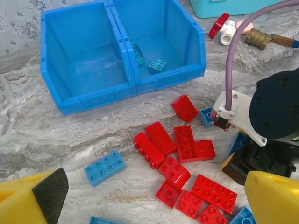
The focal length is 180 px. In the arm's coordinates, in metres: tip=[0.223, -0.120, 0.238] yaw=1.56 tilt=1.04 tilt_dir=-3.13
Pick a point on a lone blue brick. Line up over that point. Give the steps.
Lone blue brick: pixel (105, 167)
Spot straight below the gripper: (160, 216)
Gap right in the picture ≈ -0.092 m
Gap up in the picture ≈ 0.071 m
Picture right, in the arm's axes = (cos(yaw), sin(yaw)) = (cos(1.56), sin(1.56)) = (0.011, 1.000)
Picture up, in the arm's axes = (-sin(yaw), cos(yaw)) = (-1.000, 0.011)
Move = gap right × picture right + gap up × picture up = -0.092 × (0.011, 1.000) + 0.071 × (-1.000, 0.011) = (-0.072, -0.091) m
New position = tip + move = (0.223, -0.120) + (-0.072, -0.091) = (0.151, -0.211) m
Distance to move = √((-0.072)² + (-0.091)²) = 0.116 m
Already lined up (within 0.02 m)? 0.116 ≥ 0.02, so no
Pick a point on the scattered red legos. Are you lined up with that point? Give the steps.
Scattered red legos: pixel (187, 144)
Spot straight below the gripper: (160, 216)
Gap right in the picture ≈ 0.049 m
Gap up in the picture ≈ 0.110 m
Picture right, in the arm's axes = (cos(yaw), sin(yaw)) = (cos(1.56), sin(1.56)) = (0.011, 1.000)
Picture up, in the arm's axes = (-sin(yaw), cos(yaw)) = (-1.000, 0.011)
Move = gap right × picture right + gap up × picture up = 0.049 × (0.011, 1.000) + 0.110 × (-1.000, 0.011) = (-0.109, 0.050) m
New position = tip + move = (0.223, -0.120) + (-0.109, 0.050) = (0.114, -0.070) m
Distance to move = √((-0.109)² + 0.050²) = 0.120 m
Lined up (within 0.02 m)? 0.120 ≥ 0.02, so no
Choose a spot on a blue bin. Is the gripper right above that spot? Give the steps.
Blue bin: pixel (89, 100)
Spot straight below the gripper: (160, 216)
Gap right in the picture ≈ -0.133 m
Gap up in the picture ≈ 0.190 m
Picture right, in the arm's axes = (cos(yaw), sin(yaw)) = (cos(1.56), sin(1.56)) = (0.011, 1.000)
Picture up, in the arm's axes = (-sin(yaw), cos(yaw)) = (-1.000, 0.011)
Move = gap right × picture right + gap up × picture up = -0.133 × (0.011, 1.000) + 0.190 × (-1.000, 0.011) = (-0.191, -0.131) m
New position = tip + move = (0.223, -0.120) + (-0.191, -0.131) = (0.032, -0.251) m
Distance to move = √((-0.191)² + (-0.131)²) = 0.232 m
Lined up (within 0.02 m)? 0.232 ≥ 0.02, so no
